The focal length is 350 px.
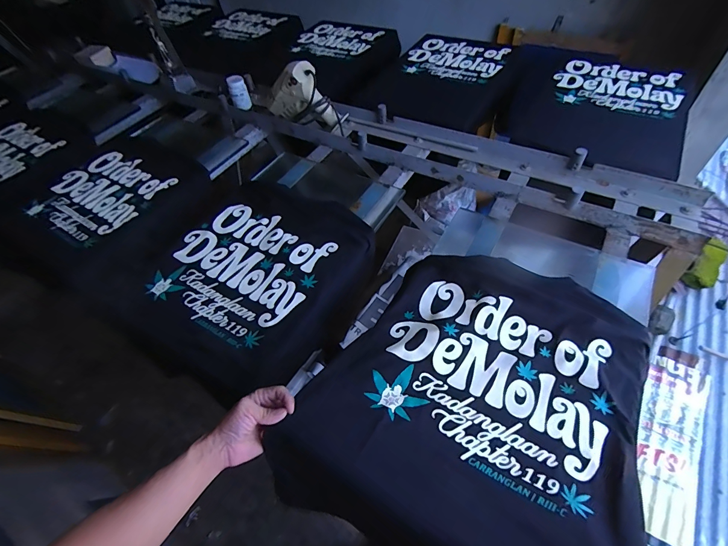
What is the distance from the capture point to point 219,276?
793 millimetres

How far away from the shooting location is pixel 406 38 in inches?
95.90

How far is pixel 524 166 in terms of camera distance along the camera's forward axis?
957 mm

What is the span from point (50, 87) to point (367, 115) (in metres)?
1.886

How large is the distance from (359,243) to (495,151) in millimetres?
491

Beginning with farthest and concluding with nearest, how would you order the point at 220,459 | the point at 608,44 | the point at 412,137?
1. the point at 608,44
2. the point at 412,137
3. the point at 220,459

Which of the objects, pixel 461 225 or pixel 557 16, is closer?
pixel 461 225

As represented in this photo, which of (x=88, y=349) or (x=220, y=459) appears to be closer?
(x=220, y=459)

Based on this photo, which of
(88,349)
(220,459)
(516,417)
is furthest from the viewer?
(88,349)

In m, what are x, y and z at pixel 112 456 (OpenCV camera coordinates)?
(-1.018, 0.743, 1.430)

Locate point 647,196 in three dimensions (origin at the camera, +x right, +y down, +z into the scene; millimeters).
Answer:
(671, -180, 835)

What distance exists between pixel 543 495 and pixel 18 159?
1.779 metres

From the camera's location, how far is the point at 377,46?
1586mm

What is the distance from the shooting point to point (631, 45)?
1.776 meters

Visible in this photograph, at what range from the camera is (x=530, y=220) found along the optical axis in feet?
3.955

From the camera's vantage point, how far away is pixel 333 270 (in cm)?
76.8

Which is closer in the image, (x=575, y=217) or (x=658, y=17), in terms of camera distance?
(x=575, y=217)

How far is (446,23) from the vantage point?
7.298 feet

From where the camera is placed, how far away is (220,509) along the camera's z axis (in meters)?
1.277

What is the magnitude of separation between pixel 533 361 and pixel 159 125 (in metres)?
1.497

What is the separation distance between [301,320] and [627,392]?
564 millimetres

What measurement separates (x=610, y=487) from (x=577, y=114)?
1.106 meters

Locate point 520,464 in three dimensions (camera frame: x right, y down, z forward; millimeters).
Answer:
(216, 263, 486)
